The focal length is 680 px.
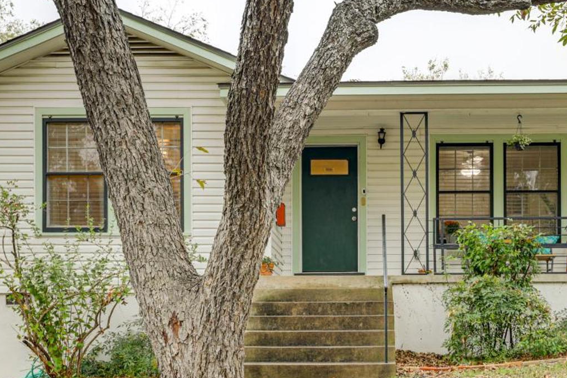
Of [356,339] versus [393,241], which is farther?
[393,241]

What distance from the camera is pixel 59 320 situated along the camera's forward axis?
9.20 m

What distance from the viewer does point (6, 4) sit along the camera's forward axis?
2405cm

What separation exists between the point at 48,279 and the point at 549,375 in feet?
21.1

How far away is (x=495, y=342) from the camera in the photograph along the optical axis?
8570 millimetres

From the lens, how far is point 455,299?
870 centimetres

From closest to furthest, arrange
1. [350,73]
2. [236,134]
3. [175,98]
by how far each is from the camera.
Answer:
[236,134], [175,98], [350,73]

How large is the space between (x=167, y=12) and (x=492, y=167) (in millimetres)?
16483

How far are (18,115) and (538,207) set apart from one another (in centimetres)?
843

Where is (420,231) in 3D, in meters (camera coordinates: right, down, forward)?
(2.39, 0.74, 11.68)

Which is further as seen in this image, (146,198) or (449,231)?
(449,231)

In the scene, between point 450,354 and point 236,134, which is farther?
point 450,354

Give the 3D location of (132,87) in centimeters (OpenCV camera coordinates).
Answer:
(-109, -73, 534)

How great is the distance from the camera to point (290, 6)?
5.02 meters

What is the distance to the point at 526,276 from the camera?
8846mm

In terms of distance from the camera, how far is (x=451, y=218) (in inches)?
406

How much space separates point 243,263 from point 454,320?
4.45 m

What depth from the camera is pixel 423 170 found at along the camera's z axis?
11752 millimetres

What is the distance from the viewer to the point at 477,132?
38.3ft

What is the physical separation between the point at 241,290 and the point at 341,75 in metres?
1.84

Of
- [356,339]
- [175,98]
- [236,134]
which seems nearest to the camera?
[236,134]

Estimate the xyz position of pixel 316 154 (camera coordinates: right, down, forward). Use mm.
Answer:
(594, -593, 12060)

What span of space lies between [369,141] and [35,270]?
18.6 feet
